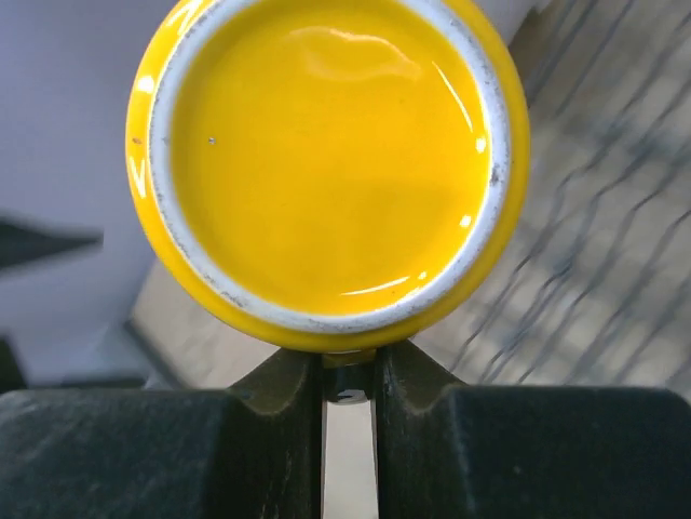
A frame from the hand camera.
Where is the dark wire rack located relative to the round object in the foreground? Behind it, to the right
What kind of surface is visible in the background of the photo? The background shows a plain, light beige surface.
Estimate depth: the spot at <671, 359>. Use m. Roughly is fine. Estimated at 0.33 metres.
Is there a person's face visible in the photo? No, there is not.
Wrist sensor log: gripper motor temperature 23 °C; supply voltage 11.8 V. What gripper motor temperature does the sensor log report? The reported gripper motor temperature is 23 °C.
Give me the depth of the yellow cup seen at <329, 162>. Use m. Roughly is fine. Roughly 0.09 metres from the viewpoint.
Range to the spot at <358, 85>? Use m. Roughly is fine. The depth is 0.09 metres.
